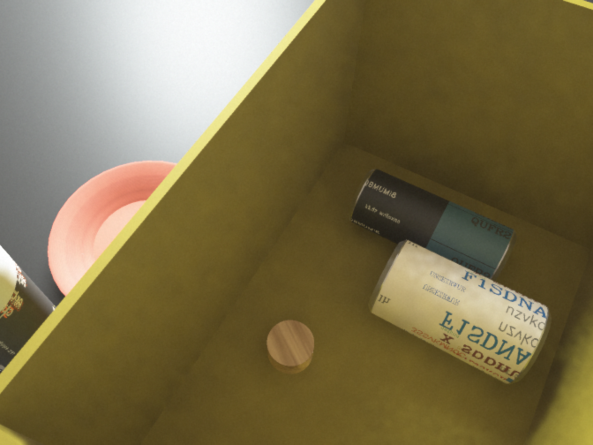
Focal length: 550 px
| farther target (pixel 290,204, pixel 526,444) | pixel 290,204 |
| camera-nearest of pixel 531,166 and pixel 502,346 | pixel 502,346 |
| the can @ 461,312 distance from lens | 41.1 centimetres |
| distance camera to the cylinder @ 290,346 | 43.6 centimetres |
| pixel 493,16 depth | 38.5 centimetres |
